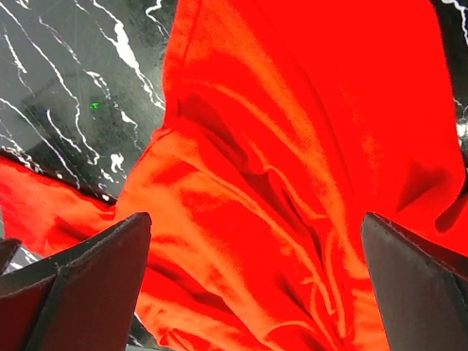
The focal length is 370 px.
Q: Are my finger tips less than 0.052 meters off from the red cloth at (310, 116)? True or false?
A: False
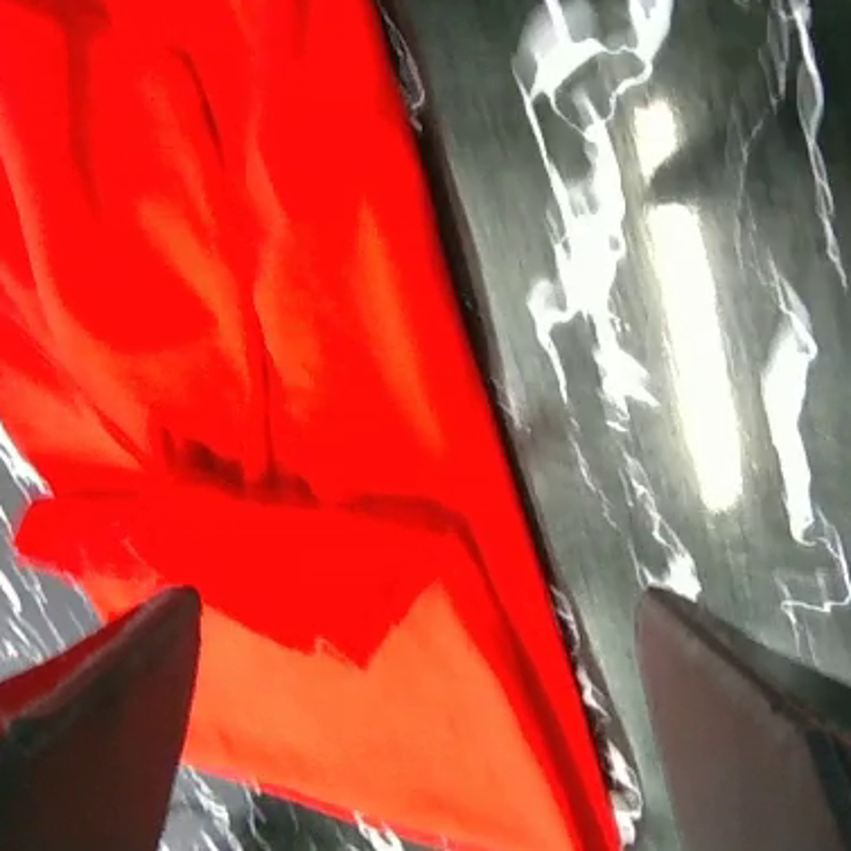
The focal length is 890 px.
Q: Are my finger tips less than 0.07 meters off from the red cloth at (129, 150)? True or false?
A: False
